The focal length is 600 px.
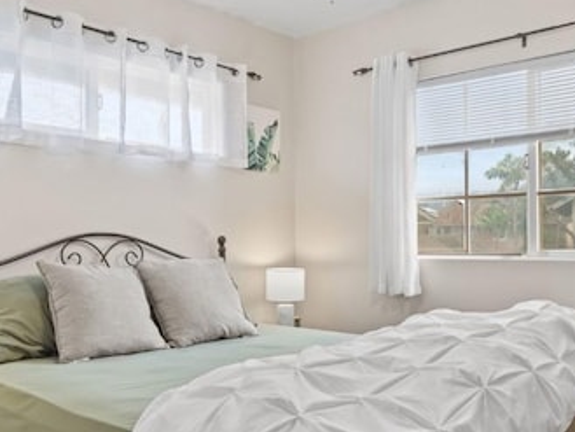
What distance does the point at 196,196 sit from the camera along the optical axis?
12.8 feet

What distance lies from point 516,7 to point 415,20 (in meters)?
0.67

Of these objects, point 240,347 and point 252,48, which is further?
point 252,48

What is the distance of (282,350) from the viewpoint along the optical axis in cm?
269

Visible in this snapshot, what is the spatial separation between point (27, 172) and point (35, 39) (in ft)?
2.18

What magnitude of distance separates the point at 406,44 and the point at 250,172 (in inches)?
53.0

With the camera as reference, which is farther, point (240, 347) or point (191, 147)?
point (191, 147)

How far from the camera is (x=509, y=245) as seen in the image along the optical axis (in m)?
3.52

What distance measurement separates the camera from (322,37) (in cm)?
442

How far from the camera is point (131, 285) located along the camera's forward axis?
289 cm

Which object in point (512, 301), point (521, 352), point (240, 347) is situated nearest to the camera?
point (521, 352)

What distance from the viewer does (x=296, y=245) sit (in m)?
4.55

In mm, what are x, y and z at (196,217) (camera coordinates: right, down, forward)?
(-571, 15, 3884)

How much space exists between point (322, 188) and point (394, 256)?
0.89 m

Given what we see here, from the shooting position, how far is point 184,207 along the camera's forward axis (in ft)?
12.5

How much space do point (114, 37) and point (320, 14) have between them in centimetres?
142

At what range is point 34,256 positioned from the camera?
3.13 metres

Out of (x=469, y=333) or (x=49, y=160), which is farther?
(x=49, y=160)

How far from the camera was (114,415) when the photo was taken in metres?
1.73

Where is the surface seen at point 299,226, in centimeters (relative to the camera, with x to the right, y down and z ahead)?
(10, 8, 453)

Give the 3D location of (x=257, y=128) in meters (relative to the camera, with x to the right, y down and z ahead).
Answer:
(-0.20, -0.61, 4.30)

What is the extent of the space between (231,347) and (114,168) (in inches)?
51.5

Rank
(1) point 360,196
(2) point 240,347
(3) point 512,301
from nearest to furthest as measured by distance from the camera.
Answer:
(2) point 240,347 → (3) point 512,301 → (1) point 360,196
